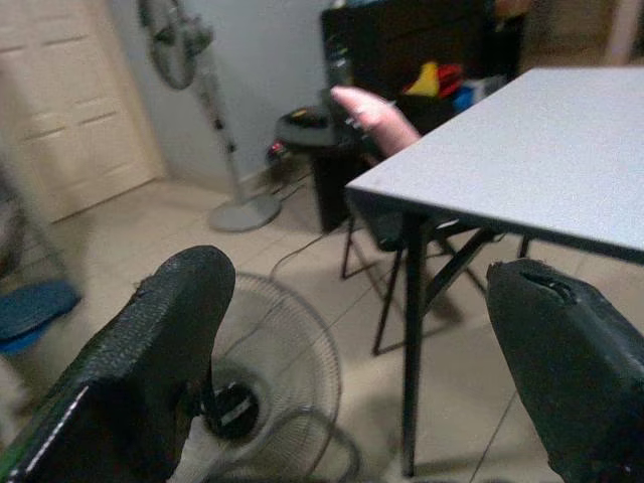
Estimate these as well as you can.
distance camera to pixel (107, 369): 5.8 centimetres
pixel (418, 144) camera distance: 70.0 centimetres
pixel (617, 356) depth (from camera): 6.2 centimetres
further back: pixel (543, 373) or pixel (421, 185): Pixel (421, 185)
